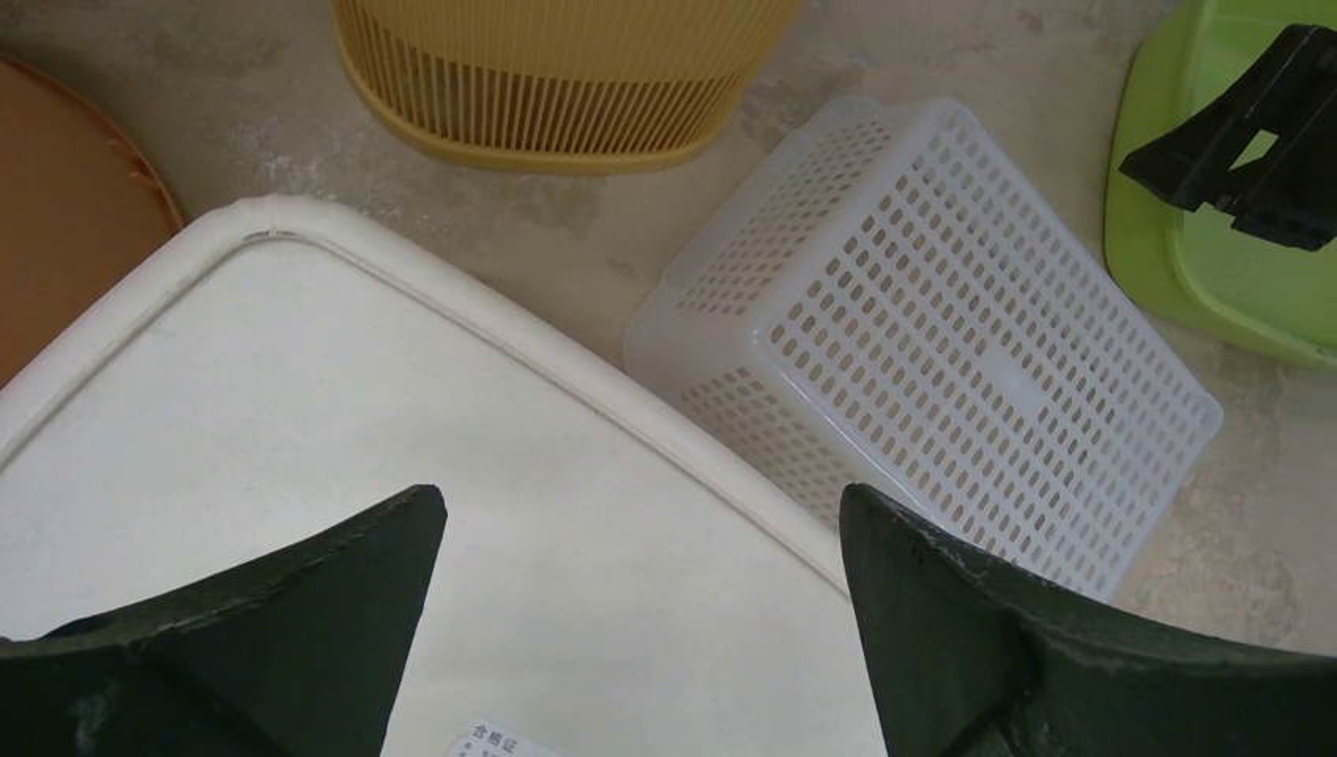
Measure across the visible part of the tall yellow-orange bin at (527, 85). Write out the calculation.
Actual size ≈ 21.2 cm
Edges: (355, 86), (744, 86)
Apparent size = 744 − 355 = 389 px
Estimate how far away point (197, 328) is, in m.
0.189
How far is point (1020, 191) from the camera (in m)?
0.383
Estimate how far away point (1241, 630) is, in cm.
55.8
